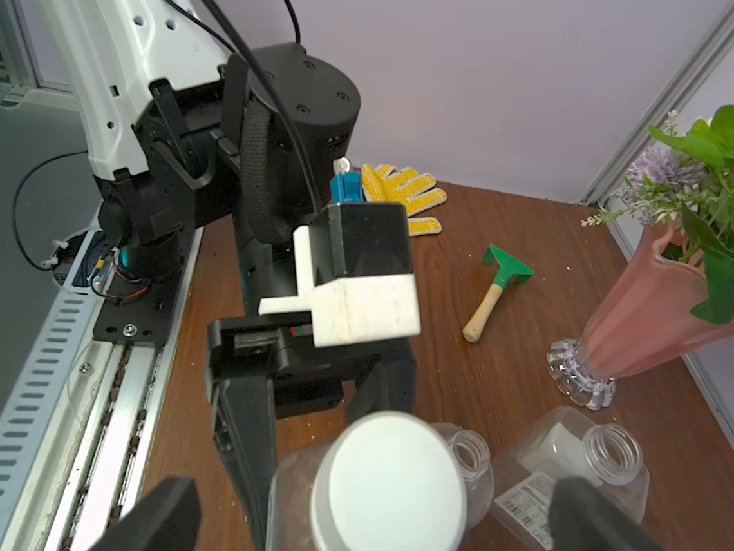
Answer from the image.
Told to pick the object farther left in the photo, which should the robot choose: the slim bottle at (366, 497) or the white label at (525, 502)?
The slim bottle
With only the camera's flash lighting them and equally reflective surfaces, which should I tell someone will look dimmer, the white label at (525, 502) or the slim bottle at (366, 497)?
The white label
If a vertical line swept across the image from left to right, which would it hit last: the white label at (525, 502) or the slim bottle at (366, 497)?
The white label
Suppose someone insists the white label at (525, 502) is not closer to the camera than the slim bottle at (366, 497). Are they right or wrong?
Right
